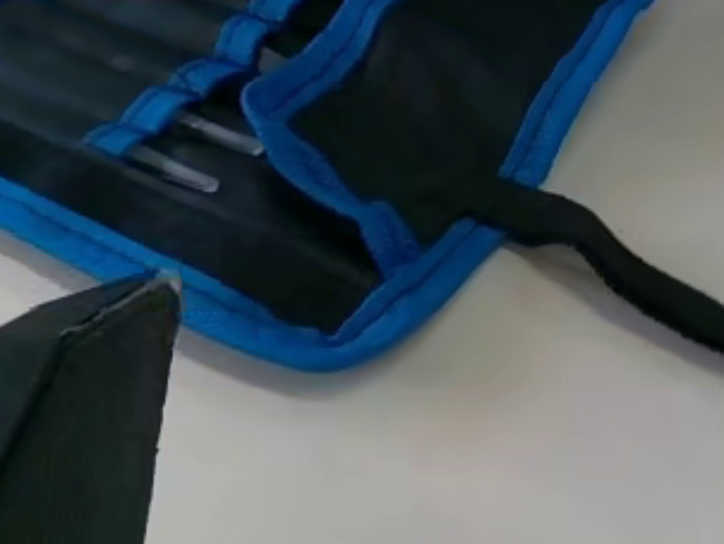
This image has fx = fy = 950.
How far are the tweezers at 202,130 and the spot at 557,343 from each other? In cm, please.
Around 9.4 centimetres, point to point.

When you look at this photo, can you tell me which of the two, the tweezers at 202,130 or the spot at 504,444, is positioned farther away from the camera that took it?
Looks like the tweezers at 202,130.

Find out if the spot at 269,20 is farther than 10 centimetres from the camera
yes

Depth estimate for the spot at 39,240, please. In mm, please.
Somewhere near 199 millimetres.

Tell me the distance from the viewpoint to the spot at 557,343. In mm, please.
182 millimetres, roughly.

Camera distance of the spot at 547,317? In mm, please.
Around 187 millimetres.

